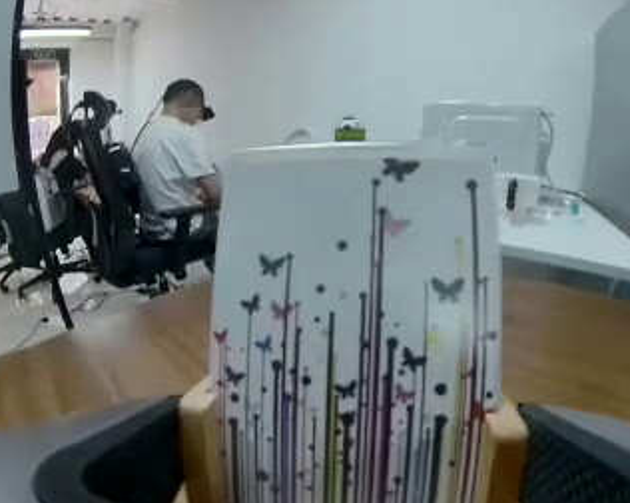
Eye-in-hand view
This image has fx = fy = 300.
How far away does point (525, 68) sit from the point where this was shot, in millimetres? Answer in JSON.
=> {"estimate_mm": 1105}
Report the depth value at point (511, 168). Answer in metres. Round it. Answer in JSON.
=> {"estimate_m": 0.64}
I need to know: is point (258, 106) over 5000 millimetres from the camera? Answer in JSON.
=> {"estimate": false}
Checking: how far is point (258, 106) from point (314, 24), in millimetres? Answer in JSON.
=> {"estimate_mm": 745}
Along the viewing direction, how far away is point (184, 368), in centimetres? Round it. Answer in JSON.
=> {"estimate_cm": 22}
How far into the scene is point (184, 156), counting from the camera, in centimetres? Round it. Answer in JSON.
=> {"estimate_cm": 132}
